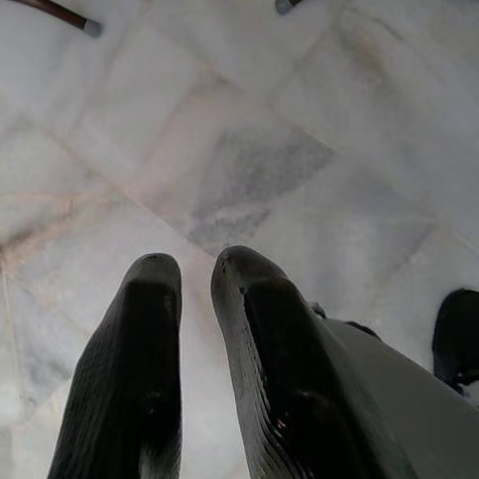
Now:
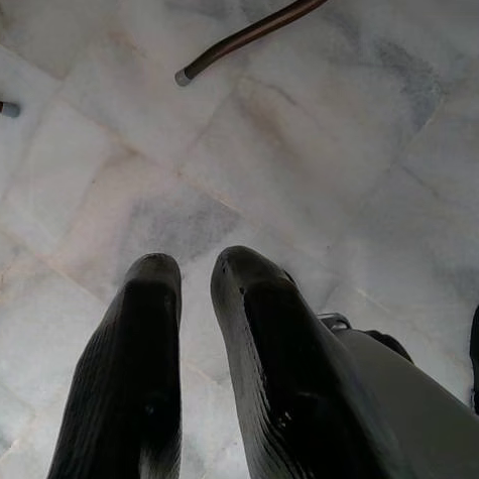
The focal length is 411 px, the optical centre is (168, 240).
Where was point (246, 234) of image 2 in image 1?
[339, 172]
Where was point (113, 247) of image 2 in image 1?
[195, 178]
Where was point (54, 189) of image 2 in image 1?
[134, 114]
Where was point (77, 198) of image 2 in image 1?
[158, 125]
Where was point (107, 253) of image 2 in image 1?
[188, 183]
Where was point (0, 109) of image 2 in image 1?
[82, 26]
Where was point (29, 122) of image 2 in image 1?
[111, 42]
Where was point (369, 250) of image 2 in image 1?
[471, 195]
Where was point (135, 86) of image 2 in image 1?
[229, 12]
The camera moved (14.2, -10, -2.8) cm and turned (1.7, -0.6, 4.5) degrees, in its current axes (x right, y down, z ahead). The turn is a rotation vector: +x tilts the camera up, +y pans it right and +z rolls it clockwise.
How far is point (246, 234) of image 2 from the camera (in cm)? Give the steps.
In image 1: (339, 172)
Lens distortion: small
Corrected for the turn = (339, 172) rotated by (-1.7, 0.6, -4.5) degrees = (338, 171)
Shift in x = 338 − 246 = 92 px
Pixels from centre = 338 − 168 = 170 px
Depth = (focal length × move right − pixels from centre × move ahead) ÷ shift = (411 × 14.2 − 170 × (-2.8)) ÷ 92 = (5836.2 − (-476)) ÷ 92 = 6312.2 ÷ 92 = 68.6 cm
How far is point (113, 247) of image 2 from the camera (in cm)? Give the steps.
In image 1: (195, 178)
Lens distortion: small
Corrected for the turn = (195, 178) rotated by (-1.7, 0.6, -4.5) degrees = (195, 188)
Shift in x = 195 − 113 = 82 px
Pixels from centre = 195 − 168 = 27 px
Depth = (focal length × move right − pixels from centre × move ahead) ÷ shift = (411 × 14.2 − 27 × (-2.8)) ÷ 82 = (5836.2 − (-75.6)) ÷ 82 = 5911.8 ÷ 82 = 72.1 cm
